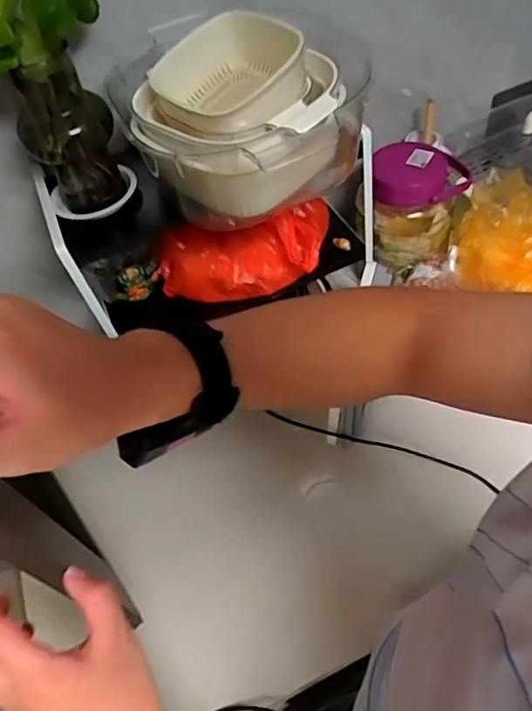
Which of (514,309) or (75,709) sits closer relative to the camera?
(75,709)

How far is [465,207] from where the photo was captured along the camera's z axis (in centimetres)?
86.9

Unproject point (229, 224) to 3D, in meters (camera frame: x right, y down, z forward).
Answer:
(-0.041, -0.150, 0.613)

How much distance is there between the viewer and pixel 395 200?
0.803 m

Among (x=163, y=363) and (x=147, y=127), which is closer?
(x=163, y=363)

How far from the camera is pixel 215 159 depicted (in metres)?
0.530

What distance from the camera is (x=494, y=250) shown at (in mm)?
768

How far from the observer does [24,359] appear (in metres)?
0.244

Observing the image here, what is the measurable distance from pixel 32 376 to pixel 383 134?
3.153 feet

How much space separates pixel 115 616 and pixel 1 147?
613 millimetres

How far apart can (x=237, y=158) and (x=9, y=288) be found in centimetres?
51.1

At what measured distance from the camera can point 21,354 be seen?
0.243m

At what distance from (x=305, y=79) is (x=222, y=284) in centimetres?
27.6

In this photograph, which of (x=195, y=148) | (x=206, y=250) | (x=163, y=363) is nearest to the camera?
(x=163, y=363)

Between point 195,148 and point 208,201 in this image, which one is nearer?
point 195,148

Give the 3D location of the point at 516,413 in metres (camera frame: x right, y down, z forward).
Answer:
(0.176, 0.041, 0.375)

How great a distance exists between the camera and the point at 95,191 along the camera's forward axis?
65.9cm

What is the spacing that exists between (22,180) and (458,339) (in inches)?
25.15

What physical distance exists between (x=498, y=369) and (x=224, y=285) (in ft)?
1.469

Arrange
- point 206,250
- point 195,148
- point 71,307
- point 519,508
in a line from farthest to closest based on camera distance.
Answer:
1. point 71,307
2. point 206,250
3. point 195,148
4. point 519,508

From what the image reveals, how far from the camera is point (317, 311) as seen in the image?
38.1cm

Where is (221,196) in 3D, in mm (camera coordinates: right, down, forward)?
(-51, -179, 605)

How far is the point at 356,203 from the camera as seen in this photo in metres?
0.861
